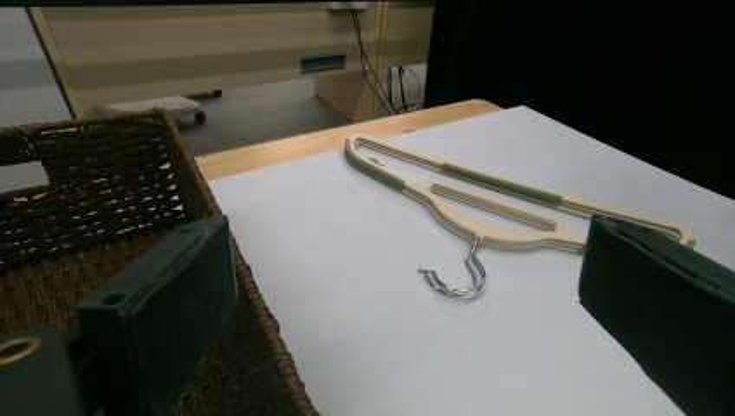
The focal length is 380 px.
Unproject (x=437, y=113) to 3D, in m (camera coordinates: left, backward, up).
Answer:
(-0.130, -0.700, 0.176)

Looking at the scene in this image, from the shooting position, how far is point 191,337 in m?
0.072

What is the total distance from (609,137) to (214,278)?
4.119 feet

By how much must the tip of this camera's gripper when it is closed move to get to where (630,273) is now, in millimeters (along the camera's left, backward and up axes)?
(-44, 38, -6)

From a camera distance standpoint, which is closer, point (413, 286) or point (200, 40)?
point (413, 286)

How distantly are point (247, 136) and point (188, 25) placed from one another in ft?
1.949

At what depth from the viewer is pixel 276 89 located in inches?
89.34

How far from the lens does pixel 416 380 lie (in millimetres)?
267

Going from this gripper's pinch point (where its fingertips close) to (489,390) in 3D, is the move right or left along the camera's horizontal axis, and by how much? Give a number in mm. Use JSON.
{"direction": "right", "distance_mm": 77}

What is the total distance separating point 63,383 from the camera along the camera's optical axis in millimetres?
47

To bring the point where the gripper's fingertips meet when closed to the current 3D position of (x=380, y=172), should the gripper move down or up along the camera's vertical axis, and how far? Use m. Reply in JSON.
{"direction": "up", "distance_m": 0.051}

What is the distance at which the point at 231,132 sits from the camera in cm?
179.3

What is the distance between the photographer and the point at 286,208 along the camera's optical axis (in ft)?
1.348

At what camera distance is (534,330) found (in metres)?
0.310

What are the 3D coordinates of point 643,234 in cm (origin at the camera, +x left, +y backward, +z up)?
(-5.7, -7.8, -0.6)

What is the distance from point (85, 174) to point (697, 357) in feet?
1.239

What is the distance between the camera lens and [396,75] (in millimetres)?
1996

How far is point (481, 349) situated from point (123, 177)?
0.329 meters

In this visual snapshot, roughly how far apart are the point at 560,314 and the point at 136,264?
13.48 inches

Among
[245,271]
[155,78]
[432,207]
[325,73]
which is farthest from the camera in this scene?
[325,73]

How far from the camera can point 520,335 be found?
305 millimetres

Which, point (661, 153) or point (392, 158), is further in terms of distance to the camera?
point (661, 153)

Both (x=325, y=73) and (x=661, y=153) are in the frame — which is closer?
(x=661, y=153)

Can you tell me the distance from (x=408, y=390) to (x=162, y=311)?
0.235m

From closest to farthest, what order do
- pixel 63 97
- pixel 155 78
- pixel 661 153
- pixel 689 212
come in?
1. pixel 689 212
2. pixel 661 153
3. pixel 63 97
4. pixel 155 78

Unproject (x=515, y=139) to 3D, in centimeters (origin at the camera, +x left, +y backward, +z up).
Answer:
(-23.5, -59.9, 10.9)

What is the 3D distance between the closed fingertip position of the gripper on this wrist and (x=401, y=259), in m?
0.255
